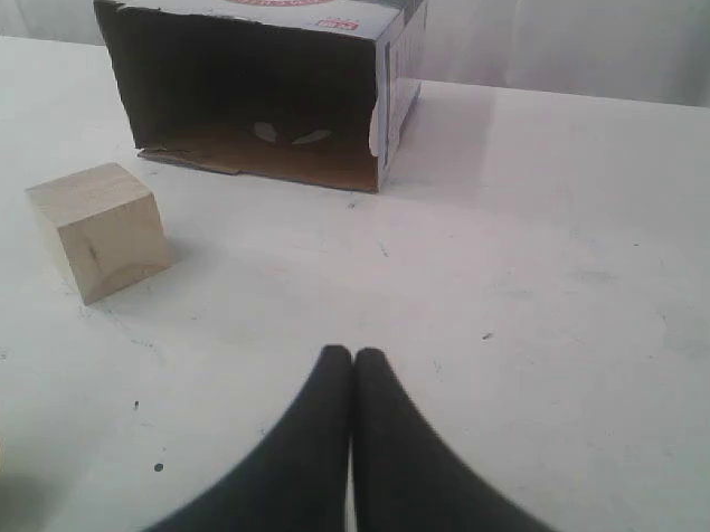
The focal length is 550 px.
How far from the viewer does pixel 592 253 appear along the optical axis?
0.415 metres

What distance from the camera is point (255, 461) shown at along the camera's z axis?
7.5 cm

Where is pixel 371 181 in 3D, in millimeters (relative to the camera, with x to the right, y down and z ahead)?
(15, -74, 478)

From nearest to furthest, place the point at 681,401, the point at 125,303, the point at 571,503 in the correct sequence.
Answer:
the point at 571,503
the point at 681,401
the point at 125,303

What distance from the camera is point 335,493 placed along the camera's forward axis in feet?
0.225

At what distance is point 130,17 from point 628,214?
17.38 inches

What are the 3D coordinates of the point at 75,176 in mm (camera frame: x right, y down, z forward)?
(-189, -61, 373)

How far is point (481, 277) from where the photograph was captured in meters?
0.391

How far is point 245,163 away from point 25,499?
1.047ft

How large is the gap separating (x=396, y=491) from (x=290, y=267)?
0.333 m

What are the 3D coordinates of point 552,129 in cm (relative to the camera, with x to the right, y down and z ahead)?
(20.9, -14.5, 58.2)

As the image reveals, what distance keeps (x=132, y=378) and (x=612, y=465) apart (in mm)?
260

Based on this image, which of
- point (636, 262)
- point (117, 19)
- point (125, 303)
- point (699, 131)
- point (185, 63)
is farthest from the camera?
point (699, 131)

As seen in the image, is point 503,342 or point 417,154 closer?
point 503,342

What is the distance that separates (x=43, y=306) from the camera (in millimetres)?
364

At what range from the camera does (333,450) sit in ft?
0.258

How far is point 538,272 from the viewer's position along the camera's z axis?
397 mm

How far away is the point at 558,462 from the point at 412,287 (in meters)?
0.143

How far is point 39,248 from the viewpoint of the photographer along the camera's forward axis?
411 mm

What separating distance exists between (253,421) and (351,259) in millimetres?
147

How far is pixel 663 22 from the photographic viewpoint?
652 mm

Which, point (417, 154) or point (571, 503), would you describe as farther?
point (417, 154)

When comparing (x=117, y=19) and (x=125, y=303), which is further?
(x=117, y=19)
